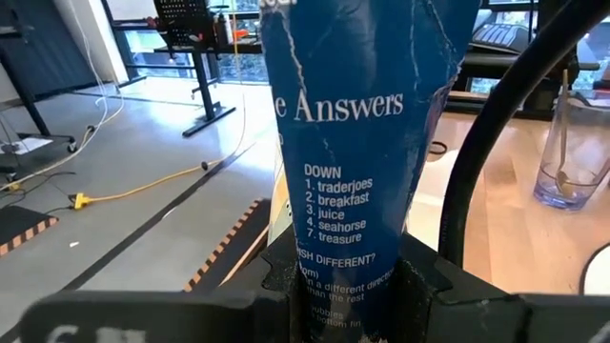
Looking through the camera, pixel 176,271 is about 1468 mm away.
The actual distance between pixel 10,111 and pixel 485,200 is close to 4138 mm.
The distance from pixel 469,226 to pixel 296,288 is 415 mm.
